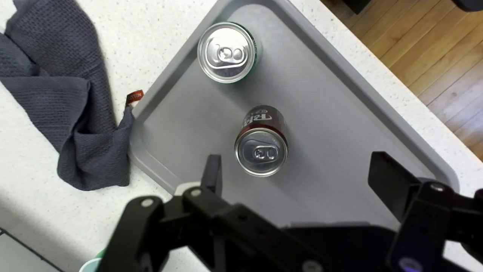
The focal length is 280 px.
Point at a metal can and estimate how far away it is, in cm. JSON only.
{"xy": [260, 142], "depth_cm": 27.8}
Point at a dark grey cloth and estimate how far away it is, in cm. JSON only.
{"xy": [53, 69], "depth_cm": 37.7}
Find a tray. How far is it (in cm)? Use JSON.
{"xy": [344, 124], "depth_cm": 37.0}
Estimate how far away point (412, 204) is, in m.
0.099
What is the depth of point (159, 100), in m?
0.384
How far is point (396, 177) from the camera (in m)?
0.133
